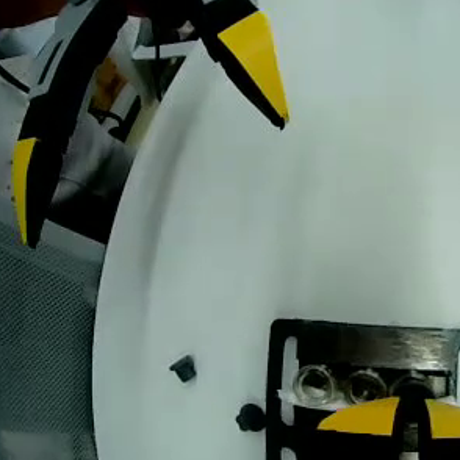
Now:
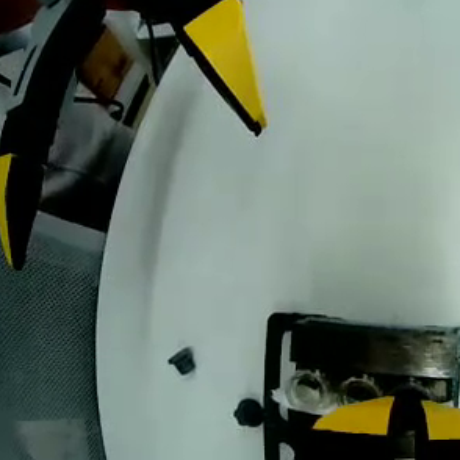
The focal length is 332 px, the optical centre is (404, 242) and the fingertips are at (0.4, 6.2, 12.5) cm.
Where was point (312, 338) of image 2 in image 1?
[315, 340]
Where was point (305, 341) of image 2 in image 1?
[308, 344]
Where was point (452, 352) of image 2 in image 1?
[450, 348]
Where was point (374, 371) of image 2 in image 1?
[379, 365]
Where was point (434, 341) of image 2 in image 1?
[433, 336]
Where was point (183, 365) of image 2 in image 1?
[184, 373]
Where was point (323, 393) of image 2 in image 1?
[329, 389]
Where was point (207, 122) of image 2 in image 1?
[208, 137]
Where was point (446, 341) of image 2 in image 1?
[445, 336]
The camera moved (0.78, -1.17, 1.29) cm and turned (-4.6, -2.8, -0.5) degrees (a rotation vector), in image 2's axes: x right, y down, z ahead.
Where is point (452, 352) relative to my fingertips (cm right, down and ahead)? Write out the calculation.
In image 1: (450, 348)
Lens distortion: small
Corrected for the turn = (450, 348) rotated by (4.6, 2.8, 0.5) degrees = (465, 320)
Shift in y = 320 - 352 = -32 px
Pixels from centre = 320 - 242 = 78 px
Depth = (focal length × move down - pixels from centre × move ahead) / shift = (332 × (-1.17) - 78 × 1.29) / (-32) = (-388.44 - 100.62) / (-32) = -489.06 / (-32) = 15.3 cm
Right of the camera ≈ 2.3 cm
Down from the camera ≈ 5.3 cm
From the fingertips = (right, down, depth) - fingertips = (2.3, 5.3, 15.3) - (0.4, 6.2, 12.5) = (1.9, -0.9, 2.8) cm
Between the fingers? no
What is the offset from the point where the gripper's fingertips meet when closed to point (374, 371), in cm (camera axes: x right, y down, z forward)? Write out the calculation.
In image 1: (379, 365)
Lens distortion: small
Corrected for the turn = (379, 365) rotated by (4.6, 2.8, 0.5) degrees = (395, 335)
Shift in y = 335 - 371 = -36 px
Pixels from centre = 335 - 242 = 93 px
Depth = (focal length × move down - pixels from centre × move ahead) / shift = (332 × (-1.17) - 93 × 1.29) / (-36) = (-388.44 - 119.97) / (-36) = -508.41 / (-36) = 14.1 cm
Right of the camera ≈ -1.3 cm
Down from the camera ≈ 5.8 cm
From the fingertips = (right, down, depth) - fingertips = (-1.3, 5.8, 14.1) - (0.4, 6.2, 12.5) = (-1.7, -0.4, 1.6) cm
Between the fingers? no
